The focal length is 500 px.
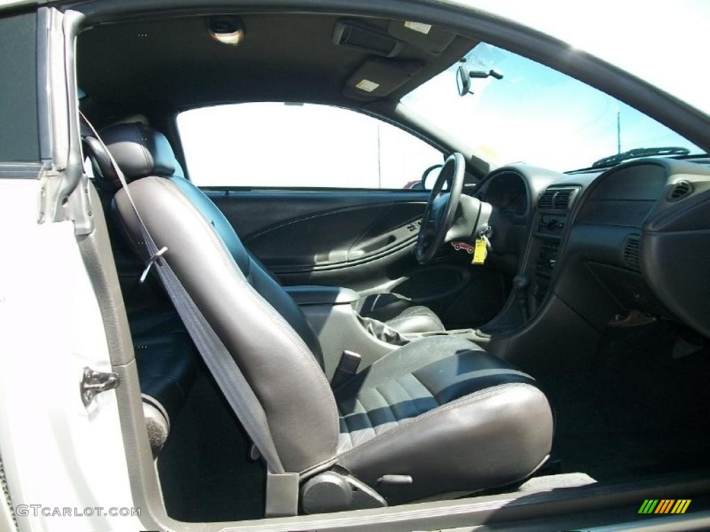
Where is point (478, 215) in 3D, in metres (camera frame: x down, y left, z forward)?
(-0.23, -0.56, 2.27)

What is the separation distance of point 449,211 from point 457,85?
702 mm

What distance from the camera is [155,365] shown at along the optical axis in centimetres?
146

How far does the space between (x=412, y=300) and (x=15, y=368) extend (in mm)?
1877

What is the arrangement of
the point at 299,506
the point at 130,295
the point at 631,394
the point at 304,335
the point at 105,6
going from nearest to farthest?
the point at 105,6 < the point at 299,506 < the point at 304,335 < the point at 631,394 < the point at 130,295

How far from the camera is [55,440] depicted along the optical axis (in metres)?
0.85

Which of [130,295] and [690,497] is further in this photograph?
[130,295]

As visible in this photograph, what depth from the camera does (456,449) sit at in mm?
1097

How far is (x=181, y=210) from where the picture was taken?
3.45 feet

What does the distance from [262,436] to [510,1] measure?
102 cm

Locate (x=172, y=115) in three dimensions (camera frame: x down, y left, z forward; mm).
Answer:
(-764, 926, 2535)

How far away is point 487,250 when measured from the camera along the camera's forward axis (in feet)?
7.57

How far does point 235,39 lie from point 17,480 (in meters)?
1.72

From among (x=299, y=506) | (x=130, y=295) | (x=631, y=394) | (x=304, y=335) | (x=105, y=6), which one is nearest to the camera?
(x=105, y=6)

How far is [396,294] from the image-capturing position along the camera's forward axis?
2479 millimetres

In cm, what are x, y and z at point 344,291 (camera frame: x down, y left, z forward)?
(10, 4, 192)

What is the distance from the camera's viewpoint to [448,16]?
98 cm

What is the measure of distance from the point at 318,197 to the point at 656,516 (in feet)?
6.97

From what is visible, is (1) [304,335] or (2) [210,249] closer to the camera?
(2) [210,249]

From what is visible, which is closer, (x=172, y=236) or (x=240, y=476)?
(x=172, y=236)

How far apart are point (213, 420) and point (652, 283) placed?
1437 millimetres

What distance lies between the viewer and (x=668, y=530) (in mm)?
996

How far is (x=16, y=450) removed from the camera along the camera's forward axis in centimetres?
84
